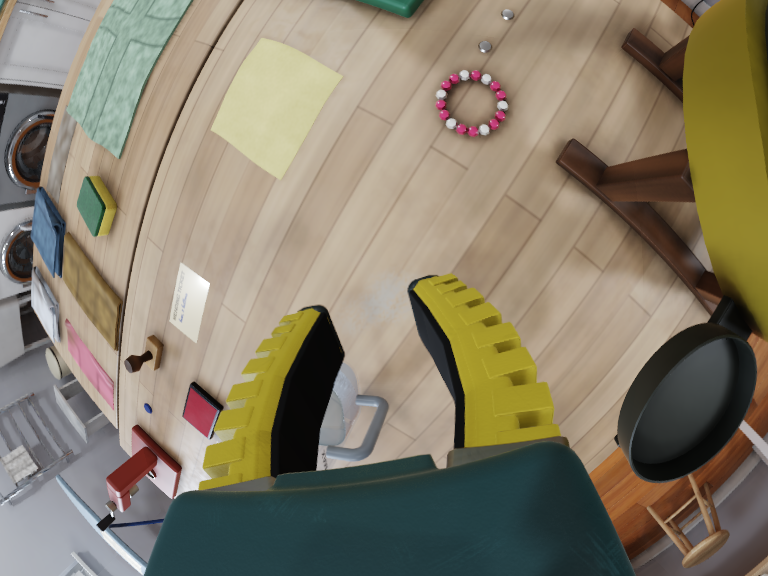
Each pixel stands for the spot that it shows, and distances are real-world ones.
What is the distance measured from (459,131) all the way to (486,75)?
0.208 feet

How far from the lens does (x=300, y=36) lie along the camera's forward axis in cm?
28.3

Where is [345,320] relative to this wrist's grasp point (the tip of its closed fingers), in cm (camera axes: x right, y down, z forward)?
(-3.7, 1.8, 21.0)

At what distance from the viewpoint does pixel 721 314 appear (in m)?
0.121

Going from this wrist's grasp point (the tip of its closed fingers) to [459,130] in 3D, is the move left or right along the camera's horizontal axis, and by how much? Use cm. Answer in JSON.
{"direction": "right", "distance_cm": 7.2}

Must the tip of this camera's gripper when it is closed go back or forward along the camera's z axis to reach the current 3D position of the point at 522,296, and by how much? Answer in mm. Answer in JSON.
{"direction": "forward", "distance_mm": 163}

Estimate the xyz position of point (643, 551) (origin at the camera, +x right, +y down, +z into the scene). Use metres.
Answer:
(1.759, 1.786, 1.211)

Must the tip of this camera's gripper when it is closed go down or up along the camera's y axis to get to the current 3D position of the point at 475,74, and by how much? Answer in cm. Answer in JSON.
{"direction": "up", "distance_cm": 21.3}

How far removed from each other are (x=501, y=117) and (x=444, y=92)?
2.24 inches

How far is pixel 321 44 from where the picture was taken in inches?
11.10

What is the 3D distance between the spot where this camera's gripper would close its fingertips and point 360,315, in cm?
20.6

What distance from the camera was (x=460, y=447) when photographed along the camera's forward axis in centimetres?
6.1

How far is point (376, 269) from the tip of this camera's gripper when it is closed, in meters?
0.192

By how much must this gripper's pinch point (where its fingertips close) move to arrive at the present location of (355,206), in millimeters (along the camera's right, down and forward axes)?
(-24, -96, 178)

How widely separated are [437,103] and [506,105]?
0.064 metres

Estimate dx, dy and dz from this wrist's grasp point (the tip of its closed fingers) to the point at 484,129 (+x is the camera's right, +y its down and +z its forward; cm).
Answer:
(9.4, -15.9, 12.4)

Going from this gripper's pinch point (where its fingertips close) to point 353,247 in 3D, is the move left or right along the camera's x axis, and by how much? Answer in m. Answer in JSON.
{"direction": "left", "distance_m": 0.027}

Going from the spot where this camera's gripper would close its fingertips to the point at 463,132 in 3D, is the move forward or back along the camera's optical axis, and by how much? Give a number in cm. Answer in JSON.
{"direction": "forward", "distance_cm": 13.1}

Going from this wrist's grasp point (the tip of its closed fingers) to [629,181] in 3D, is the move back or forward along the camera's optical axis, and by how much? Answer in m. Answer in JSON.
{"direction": "forward", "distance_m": 0.044}

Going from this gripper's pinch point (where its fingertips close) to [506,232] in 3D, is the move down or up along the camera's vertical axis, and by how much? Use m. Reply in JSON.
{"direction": "up", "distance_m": 0.068}
